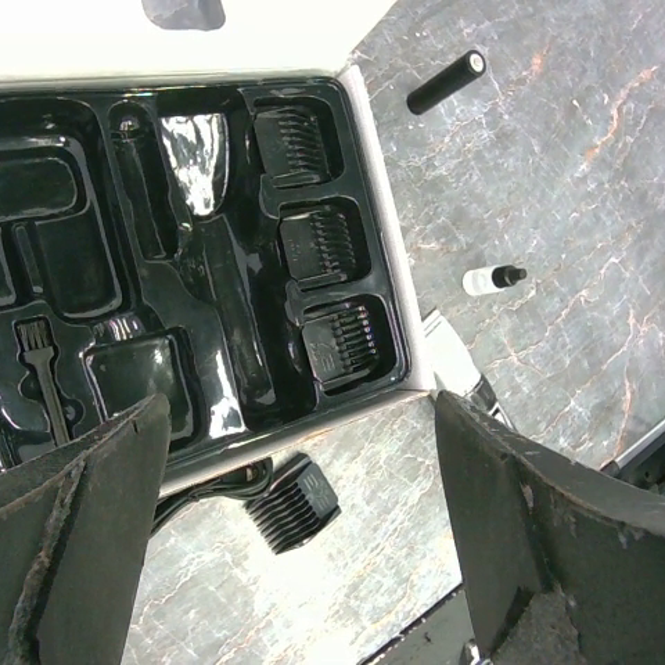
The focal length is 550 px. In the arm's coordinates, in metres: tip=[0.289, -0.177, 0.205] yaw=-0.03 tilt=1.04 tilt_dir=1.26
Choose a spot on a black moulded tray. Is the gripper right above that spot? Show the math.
Black moulded tray: pixel (42, 266)
Where the gripper would land: (184, 394)
Offset right in the image ≈ -0.068 m
Offset up in the image ≈ 0.060 m
Image right, in the arm's axes = (cos(yaw), sin(yaw)) = (cos(-0.03), sin(-0.03)) = (1.000, -0.030)
Image up, in the arm's axes = (-sin(yaw), cos(yaw)) = (0.030, 1.000)
Move = offset right × image right + offset up × image up = -0.068 × (1.000, -0.030) + 0.060 × (0.030, 1.000) = (-0.066, 0.062) m
Goal = tip + move = (0.289, -0.177) + (-0.066, 0.062) = (0.223, -0.115) m
Length of the move = √((-0.066)² + 0.062²) = 0.091 m
Lined up (within 0.02 m)? 0.091 ≥ 0.02, so no
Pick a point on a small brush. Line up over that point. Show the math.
Small brush: pixel (32, 333)
Where the gripper would land: (184, 394)
Offset right in the image ≈ -0.071 m
Offset up in the image ≈ 0.028 m
Image right, in the arm's axes = (cos(yaw), sin(yaw)) = (cos(-0.03), sin(-0.03)) = (1.000, -0.030)
Image up, in the arm's axes = (-sin(yaw), cos(yaw)) = (0.030, 1.000)
Move = offset right × image right + offset up × image up = -0.071 × (1.000, -0.030) + 0.028 × (0.030, 1.000) = (-0.070, 0.030) m
Goal = tip + move = (0.289, -0.177) + (-0.070, 0.030) = (0.219, -0.147) m
Length of the move = √((-0.070)² + 0.030²) = 0.076 m
Lined up already (within 0.02 m)? 0.076 ≥ 0.02, so no
